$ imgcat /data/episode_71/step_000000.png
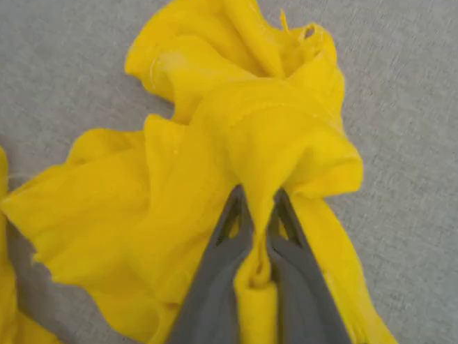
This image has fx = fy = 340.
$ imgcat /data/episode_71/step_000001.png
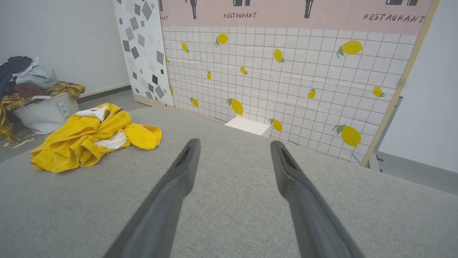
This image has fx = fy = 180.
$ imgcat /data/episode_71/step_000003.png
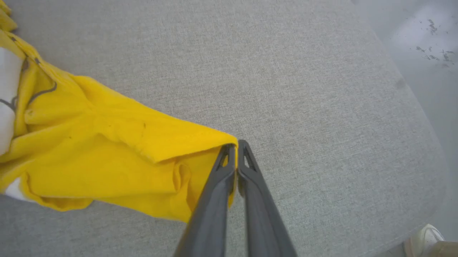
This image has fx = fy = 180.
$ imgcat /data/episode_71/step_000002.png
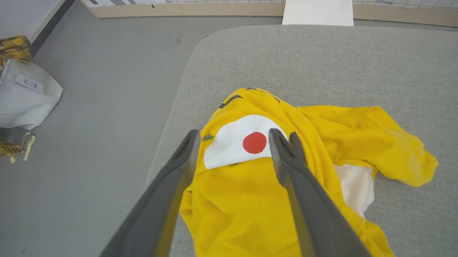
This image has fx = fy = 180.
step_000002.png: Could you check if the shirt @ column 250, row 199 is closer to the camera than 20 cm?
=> Yes
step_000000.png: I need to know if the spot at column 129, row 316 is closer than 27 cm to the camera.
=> Yes
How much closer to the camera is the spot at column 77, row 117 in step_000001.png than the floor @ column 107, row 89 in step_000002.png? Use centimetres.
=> 41.1
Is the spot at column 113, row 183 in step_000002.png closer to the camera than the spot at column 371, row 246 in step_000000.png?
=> No
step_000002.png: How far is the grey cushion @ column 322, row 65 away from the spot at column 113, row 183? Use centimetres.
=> 76.2
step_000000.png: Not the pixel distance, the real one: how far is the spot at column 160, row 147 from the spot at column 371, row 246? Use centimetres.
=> 8.9
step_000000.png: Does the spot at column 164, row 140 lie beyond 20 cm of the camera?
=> No
